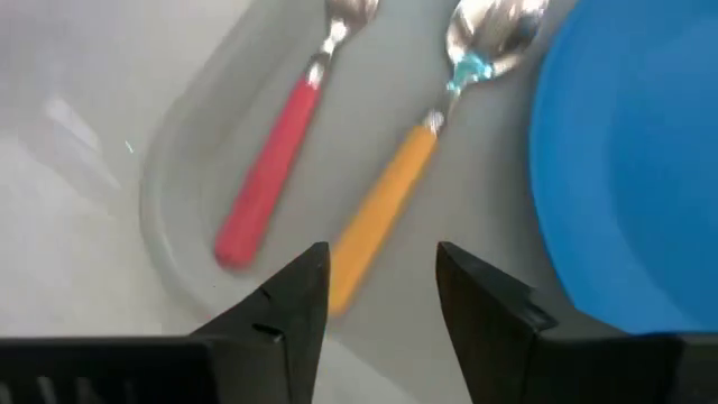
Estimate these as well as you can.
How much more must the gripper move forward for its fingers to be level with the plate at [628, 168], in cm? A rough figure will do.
5 centimetres.

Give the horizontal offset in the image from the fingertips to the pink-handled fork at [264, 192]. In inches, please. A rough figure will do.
Left 2 inches.

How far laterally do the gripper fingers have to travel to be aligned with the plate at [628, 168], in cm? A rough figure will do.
Right 11 centimetres.

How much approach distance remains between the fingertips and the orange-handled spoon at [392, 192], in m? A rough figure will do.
0.06 metres.

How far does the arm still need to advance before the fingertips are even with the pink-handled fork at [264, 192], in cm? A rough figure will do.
6 centimetres.

